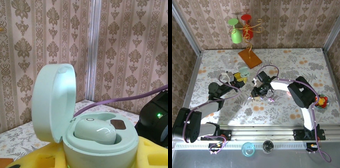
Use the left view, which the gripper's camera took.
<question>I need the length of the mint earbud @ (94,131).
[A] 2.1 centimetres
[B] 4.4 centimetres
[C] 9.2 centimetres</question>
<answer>A</answer>
